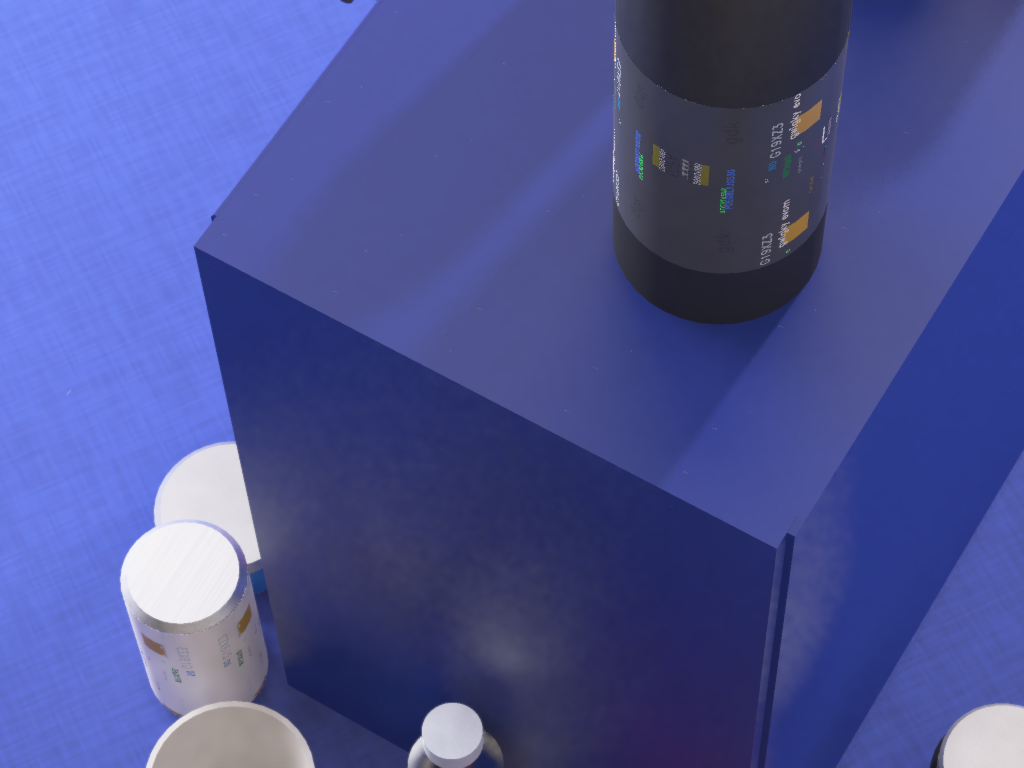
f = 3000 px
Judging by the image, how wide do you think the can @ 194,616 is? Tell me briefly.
The width across the can @ 194,616 works out to 0.06 meters.
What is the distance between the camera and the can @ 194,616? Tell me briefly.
Relative to the camera, the can @ 194,616 sits at a depth of 1.54 meters.
